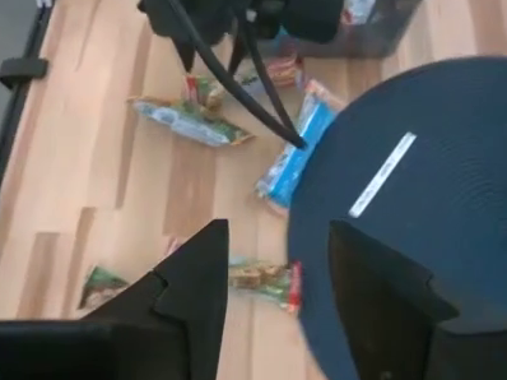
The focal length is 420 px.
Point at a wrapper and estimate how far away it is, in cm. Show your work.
Location: (180, 115)
Opposite edges: (182, 134), (196, 105)
Apparent size = √((196 - 182)² + (134 - 105)²) = 32 px
Physical size ≈ 3.3 cm
Distance = focal length · physical size / apparent size = 420 · 3.3 / 32 = 43.3 cm
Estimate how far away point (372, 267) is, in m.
0.077
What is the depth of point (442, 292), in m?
0.067
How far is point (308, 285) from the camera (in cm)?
35.7
